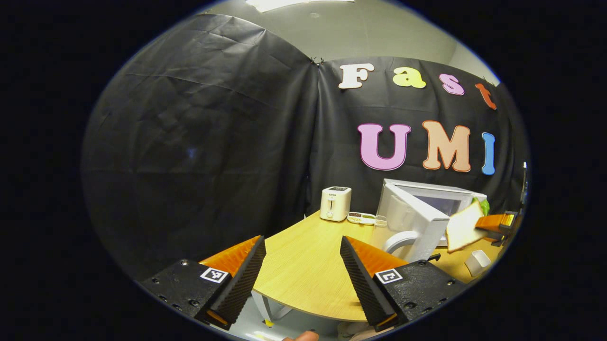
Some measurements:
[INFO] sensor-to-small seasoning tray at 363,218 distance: 638 mm
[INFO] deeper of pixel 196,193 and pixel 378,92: pixel 378,92
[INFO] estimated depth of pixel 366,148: 801 mm
